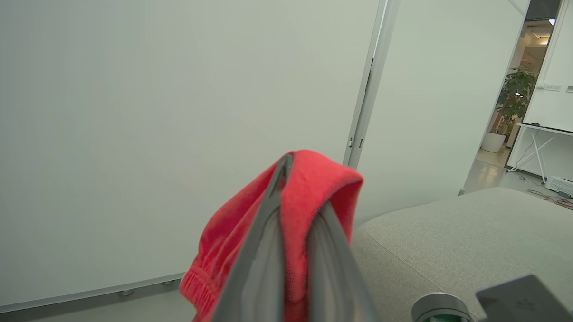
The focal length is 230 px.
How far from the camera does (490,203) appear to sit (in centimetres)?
78.8

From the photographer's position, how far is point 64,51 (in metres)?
0.39

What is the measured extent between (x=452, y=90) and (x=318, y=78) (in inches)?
29.02

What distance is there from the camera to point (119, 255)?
57.2 cm

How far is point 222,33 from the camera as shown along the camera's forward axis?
496 mm

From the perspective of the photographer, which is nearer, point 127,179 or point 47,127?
point 47,127

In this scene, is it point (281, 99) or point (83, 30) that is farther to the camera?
point (281, 99)

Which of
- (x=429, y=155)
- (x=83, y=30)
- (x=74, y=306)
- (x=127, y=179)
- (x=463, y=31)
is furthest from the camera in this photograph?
(x=429, y=155)

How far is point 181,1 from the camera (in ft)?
1.43

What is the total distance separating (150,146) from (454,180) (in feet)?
4.93

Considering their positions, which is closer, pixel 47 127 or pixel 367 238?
pixel 47 127

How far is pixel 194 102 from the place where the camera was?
1.727 feet

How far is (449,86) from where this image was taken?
3.226 feet

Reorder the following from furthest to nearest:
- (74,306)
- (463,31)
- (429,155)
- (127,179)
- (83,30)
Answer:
(429,155) → (463,31) → (74,306) → (127,179) → (83,30)

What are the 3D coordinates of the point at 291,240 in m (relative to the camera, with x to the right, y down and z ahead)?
(0.002, 0.023, 0.067)

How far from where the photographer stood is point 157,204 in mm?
574

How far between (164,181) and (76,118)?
8.48 inches

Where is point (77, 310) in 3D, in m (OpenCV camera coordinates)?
(-0.538, 0.389, 0.586)

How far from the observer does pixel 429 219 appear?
621mm

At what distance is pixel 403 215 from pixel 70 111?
0.80 meters

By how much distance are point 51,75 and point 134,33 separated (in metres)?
0.16

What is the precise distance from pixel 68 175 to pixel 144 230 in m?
0.21

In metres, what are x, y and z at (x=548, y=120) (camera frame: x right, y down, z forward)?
(3.518, -0.529, 2.876)
